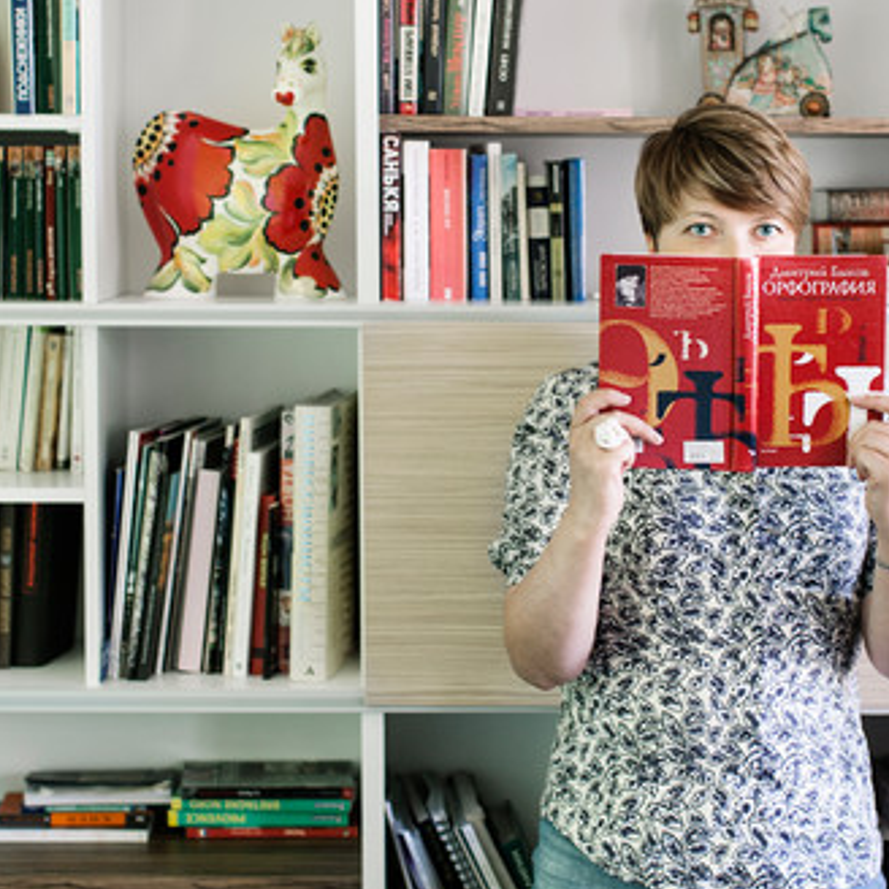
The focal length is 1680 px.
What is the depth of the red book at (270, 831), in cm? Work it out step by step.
Edges: (184, 835), (358, 831)
Physical span: about 24.6 cm
Apparent span = sqrt((358 - 184)^2 + (835 - 831)^2) = 174 px
Depth = focal length * physical span / apparent span = 1680 * 24.6 / 174 = 237.5 cm
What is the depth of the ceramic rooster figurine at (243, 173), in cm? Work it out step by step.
Edges: (289, 27), (289, 297)
Physical span: about 36.7 cm
Apparent span = 297 - 27 = 270 px
Depth = focal length * physical span / apparent span = 1680 * 36.7 / 270 = 228.4 cm
